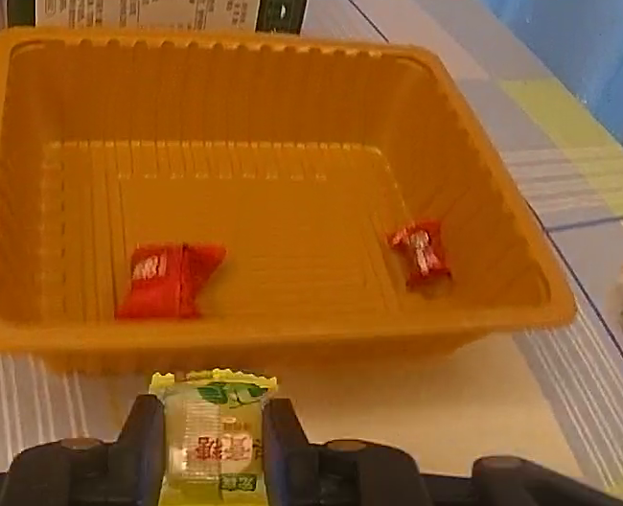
<question>I need to know which is nearer the camera, the point at x=498, y=33 or the point at x=112, y=214.</question>
<answer>The point at x=112, y=214.</answer>
<question>depth of the point at x=380, y=465</question>
<answer>0.098m.</answer>
<question>How far is the point at x=487, y=57 from me, looking through this camera?</question>
<answer>0.625m.</answer>
<question>How far are the point at x=487, y=57 and the point at x=222, y=425 from each other?</question>
<answer>0.561m.</answer>
<question>distance from camera to the point at x=106, y=188?</question>
<answer>0.388m.</answer>
